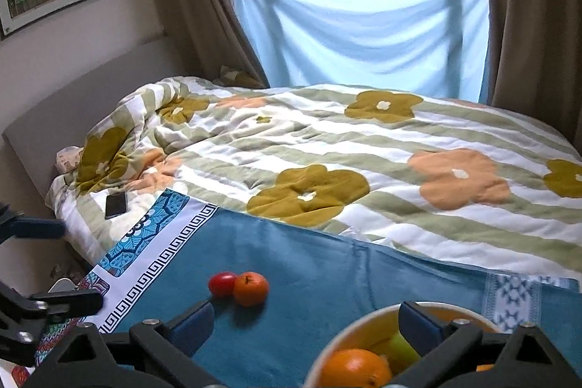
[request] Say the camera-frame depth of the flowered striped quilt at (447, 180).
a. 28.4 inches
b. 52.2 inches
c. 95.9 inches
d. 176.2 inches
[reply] a.
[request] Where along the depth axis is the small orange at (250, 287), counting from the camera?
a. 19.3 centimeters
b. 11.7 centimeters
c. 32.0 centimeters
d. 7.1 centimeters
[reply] c.
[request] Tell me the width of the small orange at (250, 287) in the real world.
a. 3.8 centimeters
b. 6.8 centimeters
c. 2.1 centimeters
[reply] a.
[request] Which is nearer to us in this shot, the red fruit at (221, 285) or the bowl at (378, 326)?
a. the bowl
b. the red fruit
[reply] a.
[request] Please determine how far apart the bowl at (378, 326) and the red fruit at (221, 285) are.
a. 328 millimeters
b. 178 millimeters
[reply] b.
